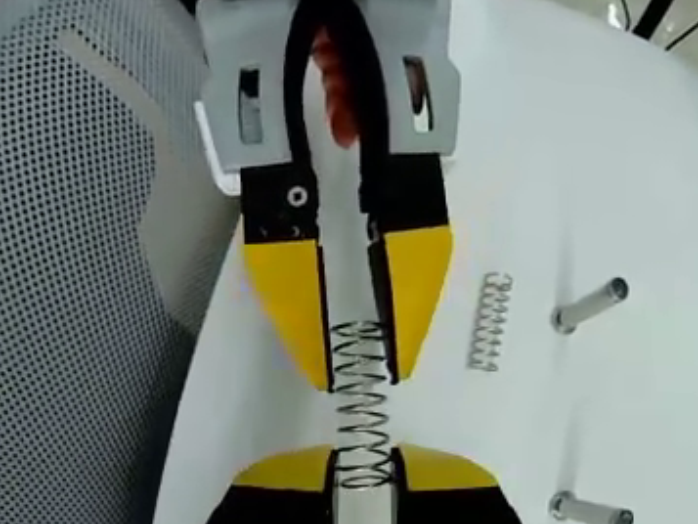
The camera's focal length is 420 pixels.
[INFO] sensor-to-point at (497, 6) distance: 13 inches
[INFO] the point at (233, 460) ↔ the point at (100, 433) distance: 3 inches
[INFO] the point at (32, 311) camera depth: 6 inches
[INFO] lens-to-point at (642, 141) distance: 11 inches
